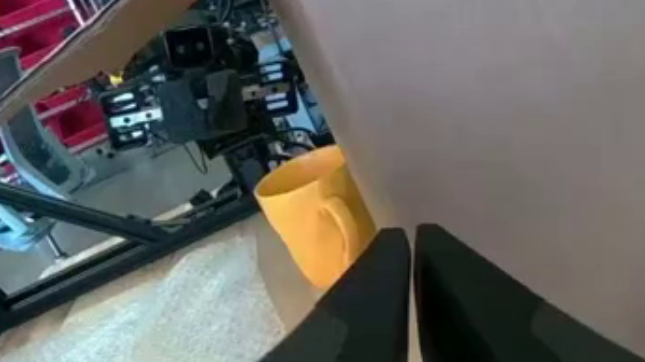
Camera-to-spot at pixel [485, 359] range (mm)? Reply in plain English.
Along the camera's viewing axis, the spot at pixel [485, 359] is 67 mm out.
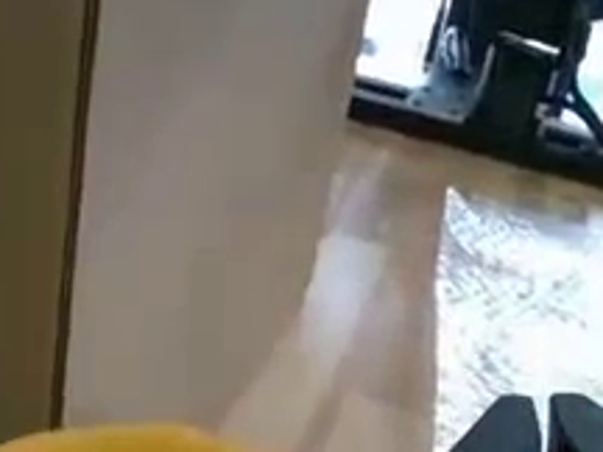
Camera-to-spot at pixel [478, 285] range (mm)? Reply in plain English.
Along the camera's viewing axis, the spot at pixel [478, 285] is 516 mm out.
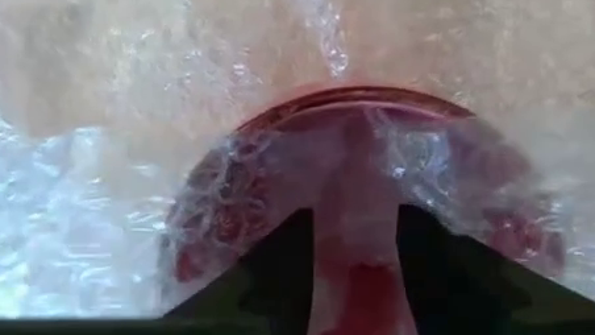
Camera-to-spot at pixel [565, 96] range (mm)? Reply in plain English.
Along the camera's viewing axis, the spot at pixel [565, 96] is 178 mm out.
